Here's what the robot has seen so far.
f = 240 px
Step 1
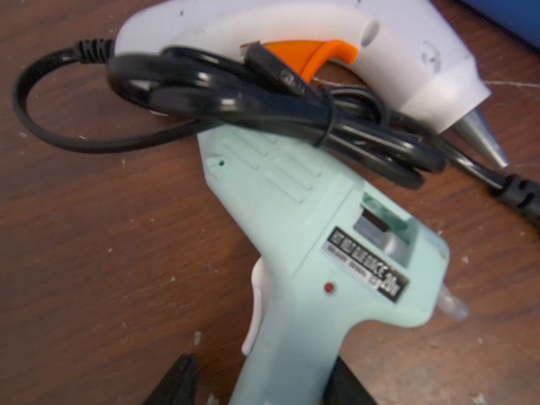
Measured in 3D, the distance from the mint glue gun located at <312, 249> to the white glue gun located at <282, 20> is 8 cm.
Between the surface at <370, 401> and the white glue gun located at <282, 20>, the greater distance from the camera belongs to the white glue gun located at <282, 20>.
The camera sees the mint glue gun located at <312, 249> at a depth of 7 cm.
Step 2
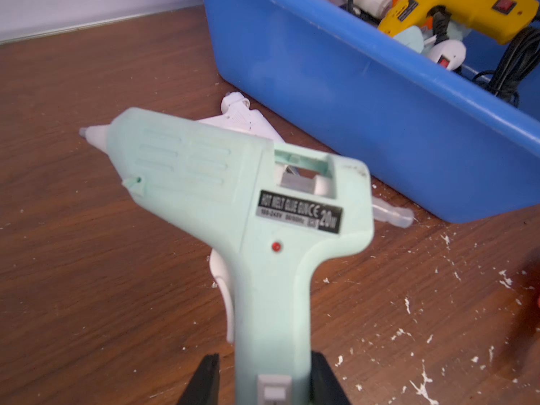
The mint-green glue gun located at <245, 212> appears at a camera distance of 9 cm.
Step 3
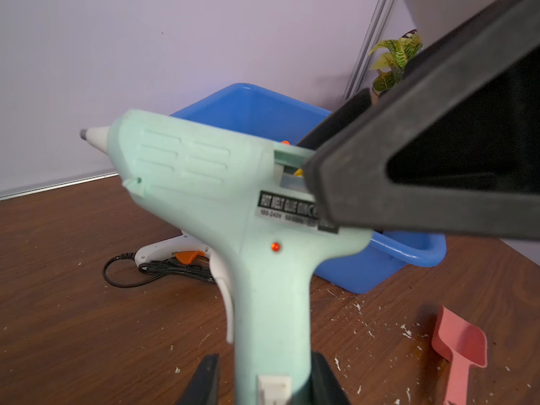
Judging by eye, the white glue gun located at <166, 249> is 31 cm from the camera.
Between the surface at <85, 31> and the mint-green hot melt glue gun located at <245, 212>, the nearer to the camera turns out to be the mint-green hot melt glue gun located at <245, 212>.
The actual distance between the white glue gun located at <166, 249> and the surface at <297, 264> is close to 28 cm.
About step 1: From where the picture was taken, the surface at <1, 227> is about 10 cm away.
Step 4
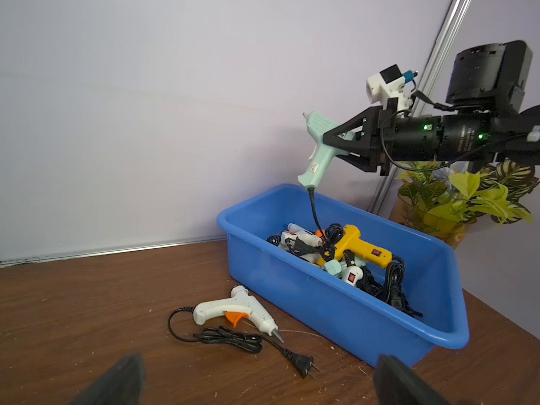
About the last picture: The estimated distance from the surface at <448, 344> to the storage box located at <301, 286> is 19 cm.
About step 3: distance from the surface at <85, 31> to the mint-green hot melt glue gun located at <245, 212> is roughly 42 cm
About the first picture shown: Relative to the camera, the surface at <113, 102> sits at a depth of 11 cm.
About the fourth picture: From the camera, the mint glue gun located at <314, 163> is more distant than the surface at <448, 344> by 14 cm.
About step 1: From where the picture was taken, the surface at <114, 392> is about 9 cm away.
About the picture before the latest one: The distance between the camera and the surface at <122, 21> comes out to 35 cm.
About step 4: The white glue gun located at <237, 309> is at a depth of 39 cm.
